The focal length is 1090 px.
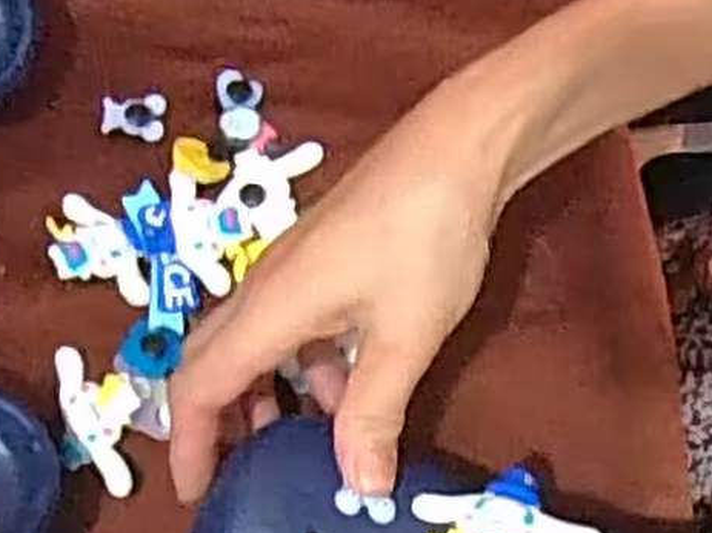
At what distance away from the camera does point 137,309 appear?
17.07 inches

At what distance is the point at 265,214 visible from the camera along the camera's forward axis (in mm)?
447

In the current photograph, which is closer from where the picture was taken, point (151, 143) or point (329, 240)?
point (329, 240)

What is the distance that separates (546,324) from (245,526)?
0.154 m

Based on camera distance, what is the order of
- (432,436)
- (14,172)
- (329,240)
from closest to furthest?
1. (329,240)
2. (432,436)
3. (14,172)

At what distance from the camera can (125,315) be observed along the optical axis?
1.461 feet

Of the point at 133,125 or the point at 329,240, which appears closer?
the point at 329,240

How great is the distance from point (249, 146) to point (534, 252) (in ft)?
0.413

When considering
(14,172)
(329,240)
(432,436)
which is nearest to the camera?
(329,240)

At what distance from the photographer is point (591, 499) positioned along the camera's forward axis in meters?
0.417

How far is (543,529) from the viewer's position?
13.25 inches

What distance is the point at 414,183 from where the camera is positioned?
316 millimetres

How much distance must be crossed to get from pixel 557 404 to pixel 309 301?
0.483 feet

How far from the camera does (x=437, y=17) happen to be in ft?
1.601

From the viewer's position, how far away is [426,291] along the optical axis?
0.322 metres

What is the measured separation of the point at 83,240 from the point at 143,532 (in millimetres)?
120

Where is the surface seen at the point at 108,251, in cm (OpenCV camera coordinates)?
(-10.0, -0.6, 44.1)

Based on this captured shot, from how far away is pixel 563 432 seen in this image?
426 millimetres

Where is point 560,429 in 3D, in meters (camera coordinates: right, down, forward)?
(0.081, 0.064, 0.426)

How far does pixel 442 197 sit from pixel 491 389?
0.442 ft

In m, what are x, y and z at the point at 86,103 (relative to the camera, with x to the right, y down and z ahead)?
(-0.115, -0.069, 0.473)

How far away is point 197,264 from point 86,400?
68mm

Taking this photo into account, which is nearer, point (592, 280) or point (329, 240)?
point (329, 240)
